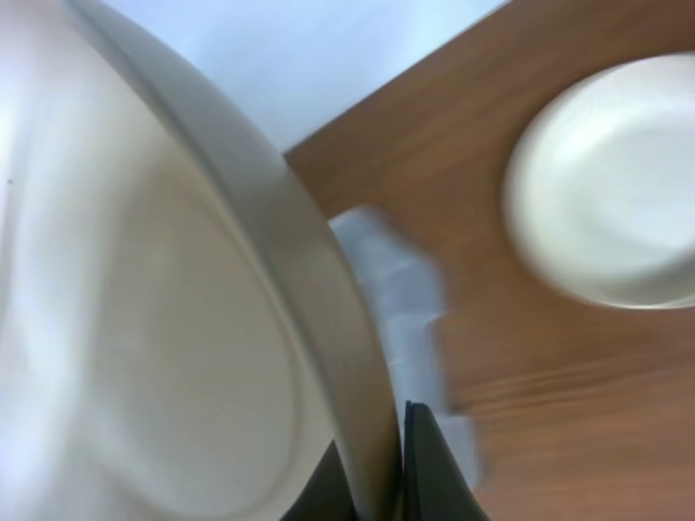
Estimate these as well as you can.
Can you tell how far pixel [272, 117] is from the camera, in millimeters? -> 629 millimeters
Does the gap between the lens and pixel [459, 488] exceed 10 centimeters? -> no
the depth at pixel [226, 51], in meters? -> 0.516 meters
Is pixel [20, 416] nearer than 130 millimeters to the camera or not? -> no
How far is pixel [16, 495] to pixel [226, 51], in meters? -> 0.469 meters
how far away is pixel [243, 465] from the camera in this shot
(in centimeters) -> 13.6 centimeters
